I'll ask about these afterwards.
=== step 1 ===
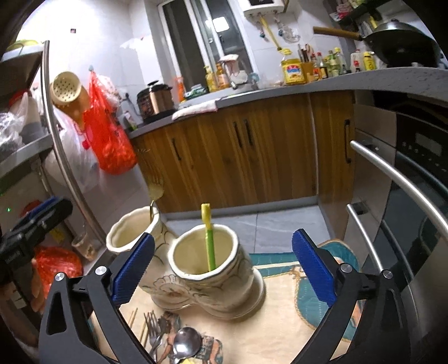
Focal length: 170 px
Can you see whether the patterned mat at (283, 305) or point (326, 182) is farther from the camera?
Point (326, 182).

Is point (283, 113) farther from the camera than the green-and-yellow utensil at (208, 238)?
Yep.

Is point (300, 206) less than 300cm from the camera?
Yep.

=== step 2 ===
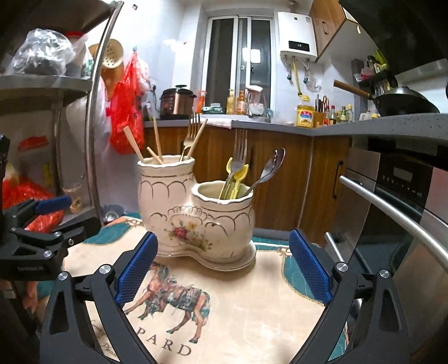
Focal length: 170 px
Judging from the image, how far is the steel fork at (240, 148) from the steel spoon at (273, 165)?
6.4cm.

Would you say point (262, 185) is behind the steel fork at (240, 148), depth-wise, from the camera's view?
Yep.

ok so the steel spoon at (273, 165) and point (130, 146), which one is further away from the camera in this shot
Point (130, 146).

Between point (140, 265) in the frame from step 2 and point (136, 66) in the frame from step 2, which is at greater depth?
Point (136, 66) in the frame from step 2.

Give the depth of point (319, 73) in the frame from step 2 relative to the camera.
118.7cm.

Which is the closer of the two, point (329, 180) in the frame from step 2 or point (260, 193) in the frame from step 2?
Point (329, 180) in the frame from step 2.

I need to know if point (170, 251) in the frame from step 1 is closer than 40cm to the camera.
Yep.

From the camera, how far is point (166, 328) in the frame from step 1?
18.2cm.

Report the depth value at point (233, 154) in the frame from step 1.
100.0cm.

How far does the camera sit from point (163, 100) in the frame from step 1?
107.2cm.

